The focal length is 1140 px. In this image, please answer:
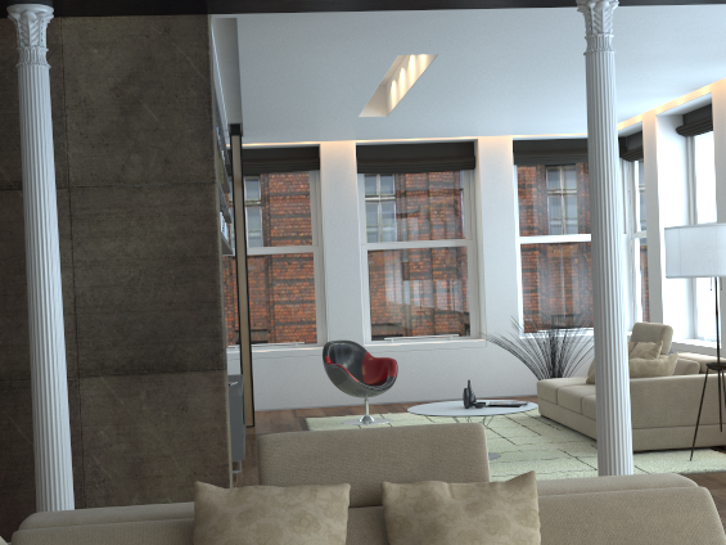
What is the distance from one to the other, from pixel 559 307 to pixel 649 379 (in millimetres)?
4887

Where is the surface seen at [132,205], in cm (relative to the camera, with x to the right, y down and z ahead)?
(-122, -36, 609)

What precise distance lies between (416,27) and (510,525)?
4.20 metres

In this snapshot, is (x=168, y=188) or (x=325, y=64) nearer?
(x=168, y=188)

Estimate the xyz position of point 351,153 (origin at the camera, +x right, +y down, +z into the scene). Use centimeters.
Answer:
(-13, -135, 1302)

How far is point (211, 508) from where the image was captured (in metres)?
3.64

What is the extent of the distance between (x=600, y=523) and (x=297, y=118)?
760 centimetres

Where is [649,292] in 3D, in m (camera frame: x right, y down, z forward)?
(3.06, 0.21, 12.14)

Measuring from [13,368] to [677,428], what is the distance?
200 inches

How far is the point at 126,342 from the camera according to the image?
6.07 metres

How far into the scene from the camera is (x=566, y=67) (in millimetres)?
8743

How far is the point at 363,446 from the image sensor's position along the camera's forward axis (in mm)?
3850

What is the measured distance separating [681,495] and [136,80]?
3.65 meters

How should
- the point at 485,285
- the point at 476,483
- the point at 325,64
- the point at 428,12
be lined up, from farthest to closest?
1. the point at 485,285
2. the point at 325,64
3. the point at 428,12
4. the point at 476,483

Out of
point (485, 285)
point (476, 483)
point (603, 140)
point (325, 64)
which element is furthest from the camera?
point (485, 285)

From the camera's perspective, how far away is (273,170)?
43.2 feet

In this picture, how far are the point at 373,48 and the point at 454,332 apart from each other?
624cm

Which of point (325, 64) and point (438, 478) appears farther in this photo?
point (325, 64)

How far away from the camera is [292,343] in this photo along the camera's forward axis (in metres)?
13.2

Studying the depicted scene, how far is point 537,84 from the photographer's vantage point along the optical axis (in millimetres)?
9476

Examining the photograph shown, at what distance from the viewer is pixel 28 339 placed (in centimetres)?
603

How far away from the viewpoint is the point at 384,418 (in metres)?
11.5

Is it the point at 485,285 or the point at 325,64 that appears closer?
the point at 325,64
